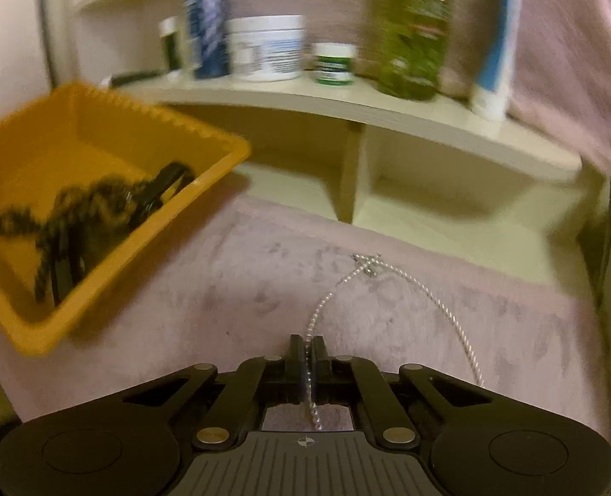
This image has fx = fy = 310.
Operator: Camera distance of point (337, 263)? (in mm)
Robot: 214 millimeters
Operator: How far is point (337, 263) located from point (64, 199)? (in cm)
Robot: 24.3 centimeters
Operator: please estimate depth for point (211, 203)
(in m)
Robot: 0.266 meters
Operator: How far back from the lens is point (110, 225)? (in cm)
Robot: 18.8 centimeters
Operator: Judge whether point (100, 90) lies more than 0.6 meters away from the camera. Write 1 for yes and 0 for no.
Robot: 0
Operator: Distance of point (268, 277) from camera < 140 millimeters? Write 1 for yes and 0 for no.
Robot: 0
